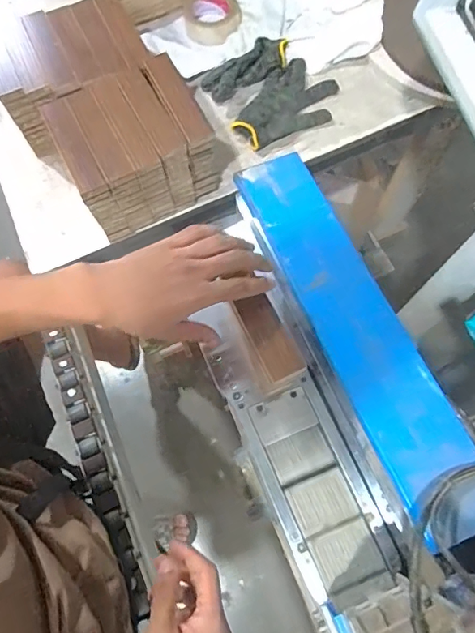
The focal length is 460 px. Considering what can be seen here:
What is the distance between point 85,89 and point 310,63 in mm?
431

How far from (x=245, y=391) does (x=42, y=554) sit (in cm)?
31.8

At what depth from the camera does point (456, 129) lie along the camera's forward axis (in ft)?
3.394

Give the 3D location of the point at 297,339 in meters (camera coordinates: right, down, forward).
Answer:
(0.083, 0.031, 0.642)

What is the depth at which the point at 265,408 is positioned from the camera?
639 mm

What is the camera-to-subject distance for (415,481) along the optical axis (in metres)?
0.506

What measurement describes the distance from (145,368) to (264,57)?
3.516 ft

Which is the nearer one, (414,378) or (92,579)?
(92,579)

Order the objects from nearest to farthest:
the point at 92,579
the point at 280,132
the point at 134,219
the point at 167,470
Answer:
the point at 92,579
the point at 134,219
the point at 280,132
the point at 167,470

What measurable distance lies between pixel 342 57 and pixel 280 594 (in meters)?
1.393

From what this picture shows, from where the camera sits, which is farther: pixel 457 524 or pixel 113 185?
pixel 113 185

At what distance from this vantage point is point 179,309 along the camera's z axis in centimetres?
44.3

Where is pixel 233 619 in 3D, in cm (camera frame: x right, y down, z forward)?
(-1.5, 88.2, 136.6)

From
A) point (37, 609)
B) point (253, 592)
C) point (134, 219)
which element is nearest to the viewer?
point (37, 609)

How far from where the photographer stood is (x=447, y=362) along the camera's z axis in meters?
1.518

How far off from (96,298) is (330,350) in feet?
0.988

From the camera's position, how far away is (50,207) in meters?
0.769

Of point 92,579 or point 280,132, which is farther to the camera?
point 280,132

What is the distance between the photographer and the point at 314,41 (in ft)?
2.835

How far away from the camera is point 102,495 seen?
60.1 centimetres

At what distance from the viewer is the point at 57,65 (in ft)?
2.230

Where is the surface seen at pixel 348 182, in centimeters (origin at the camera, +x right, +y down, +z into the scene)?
(33.3, -40.3, 138.8)

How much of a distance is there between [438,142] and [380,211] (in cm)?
28.1
